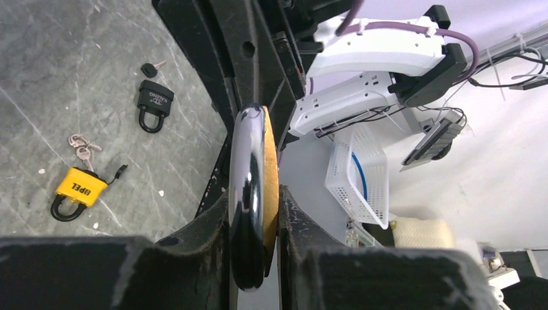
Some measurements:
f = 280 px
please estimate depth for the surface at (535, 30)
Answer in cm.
I'd estimate 59.6 cm.
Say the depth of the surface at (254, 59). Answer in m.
It's about 0.159 m away.
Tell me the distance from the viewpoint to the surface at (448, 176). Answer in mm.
The surface at (448, 176) sits about 1405 mm away.
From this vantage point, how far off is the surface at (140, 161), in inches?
17.7 in from the camera.
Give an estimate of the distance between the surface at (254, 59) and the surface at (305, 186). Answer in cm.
About 64.6 cm apart.
